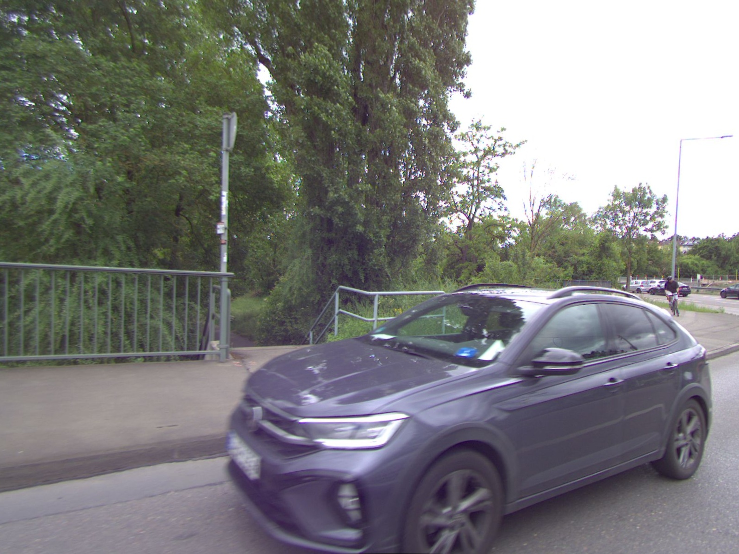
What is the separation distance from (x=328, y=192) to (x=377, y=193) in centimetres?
208

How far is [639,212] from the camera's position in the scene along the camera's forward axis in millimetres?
37456

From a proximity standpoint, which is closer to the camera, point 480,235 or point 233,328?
point 480,235

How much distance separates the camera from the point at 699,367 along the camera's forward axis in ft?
12.2

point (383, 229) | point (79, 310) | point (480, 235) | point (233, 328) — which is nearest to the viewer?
point (79, 310)

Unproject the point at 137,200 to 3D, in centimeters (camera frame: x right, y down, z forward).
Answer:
(-486, -155, 982)

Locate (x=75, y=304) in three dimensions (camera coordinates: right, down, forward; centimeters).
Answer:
(-453, 40, 727)

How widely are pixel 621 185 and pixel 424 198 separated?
3315 centimetres

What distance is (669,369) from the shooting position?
11.4 feet

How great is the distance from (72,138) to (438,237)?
8.93m

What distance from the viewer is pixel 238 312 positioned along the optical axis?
4853 cm

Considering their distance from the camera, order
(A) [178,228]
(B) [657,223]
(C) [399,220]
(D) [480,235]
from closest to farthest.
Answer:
(A) [178,228] < (C) [399,220] < (D) [480,235] < (B) [657,223]

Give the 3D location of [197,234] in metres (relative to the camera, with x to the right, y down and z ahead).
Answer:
(-5.51, -1.31, 14.95)

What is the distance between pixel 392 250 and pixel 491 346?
8.90 meters

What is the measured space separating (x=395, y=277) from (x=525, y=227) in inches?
723

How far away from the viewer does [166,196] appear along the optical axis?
31.9 feet

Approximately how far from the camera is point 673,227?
30.7 m

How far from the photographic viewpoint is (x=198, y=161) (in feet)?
27.3

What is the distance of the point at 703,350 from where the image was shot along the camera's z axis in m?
3.91

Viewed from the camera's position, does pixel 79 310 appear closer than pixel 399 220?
Yes

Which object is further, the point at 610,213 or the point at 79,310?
the point at 610,213

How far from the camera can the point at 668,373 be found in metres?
3.33

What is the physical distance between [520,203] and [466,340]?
88.7 feet
